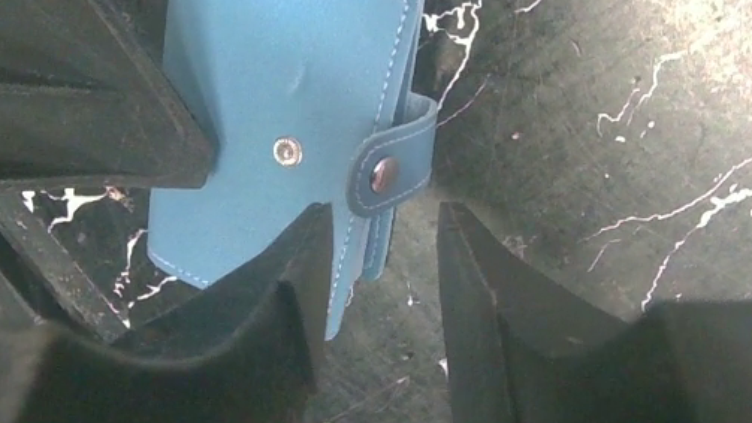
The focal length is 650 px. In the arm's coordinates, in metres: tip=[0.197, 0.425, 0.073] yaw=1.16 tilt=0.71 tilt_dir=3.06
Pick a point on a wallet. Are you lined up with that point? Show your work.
Wallet: at (292, 5)
Where the gripper would land if lowered straight down: (371, 196)
Gap right in the picture ≈ -0.023 m
Gap up in the picture ≈ 0.046 m
Picture right, in the arm's axes = (cos(yaw), sin(yaw)) = (cos(1.16), sin(1.16)) = (0.399, 0.917)
Picture up, in the arm's axes = (-sin(yaw), cos(yaw)) = (-0.917, 0.399)
Move = gap right * picture right + gap up * picture up = -0.023 * (0.399, 0.917) + 0.046 * (-0.917, 0.399) = (-0.051, -0.003) m
New position = tip + move = (0.197, 0.425) + (-0.051, -0.003) = (0.146, 0.422) m
Distance to move = sqrt((-0.051)^2 + (-0.003)^2) = 0.051 m
Lined up (within 0.02 m)? 0.051 >= 0.02, so no
